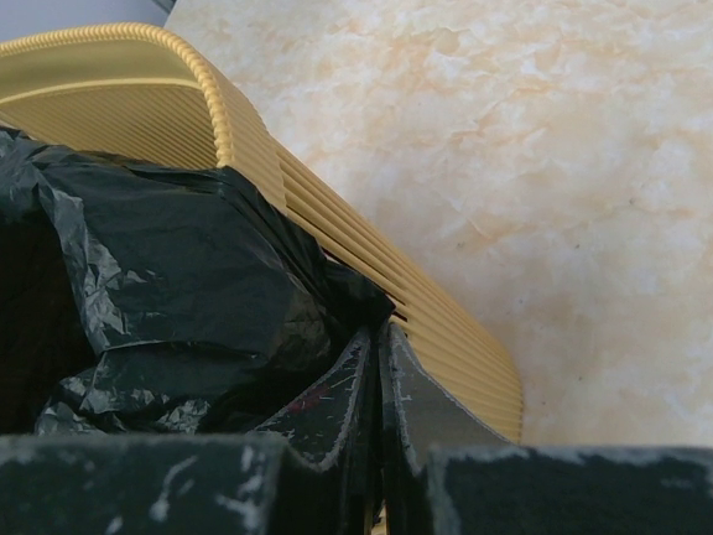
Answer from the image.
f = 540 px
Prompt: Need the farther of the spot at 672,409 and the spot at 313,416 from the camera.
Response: spot at 672,409

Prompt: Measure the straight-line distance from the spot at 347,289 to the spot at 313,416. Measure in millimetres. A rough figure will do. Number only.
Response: 69

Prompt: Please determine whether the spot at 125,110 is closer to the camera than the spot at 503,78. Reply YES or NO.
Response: YES.

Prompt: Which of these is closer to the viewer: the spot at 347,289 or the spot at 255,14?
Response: spot at 347,289

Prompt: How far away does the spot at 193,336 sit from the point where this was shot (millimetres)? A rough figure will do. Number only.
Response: 121

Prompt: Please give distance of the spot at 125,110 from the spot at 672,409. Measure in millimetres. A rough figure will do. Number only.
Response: 328

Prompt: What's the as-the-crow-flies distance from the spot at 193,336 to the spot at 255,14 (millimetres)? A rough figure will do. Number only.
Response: 627

